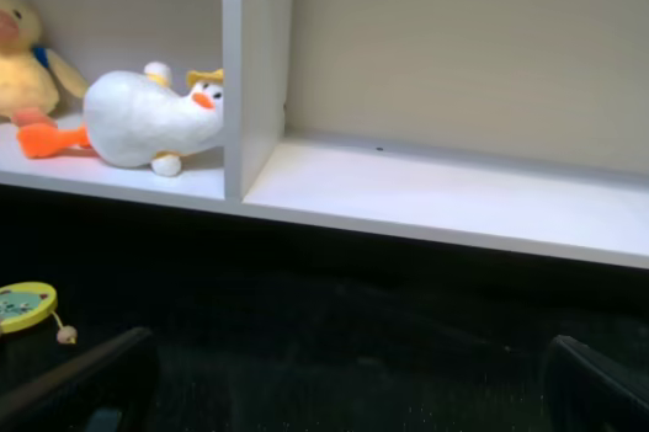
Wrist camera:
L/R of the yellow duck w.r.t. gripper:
left
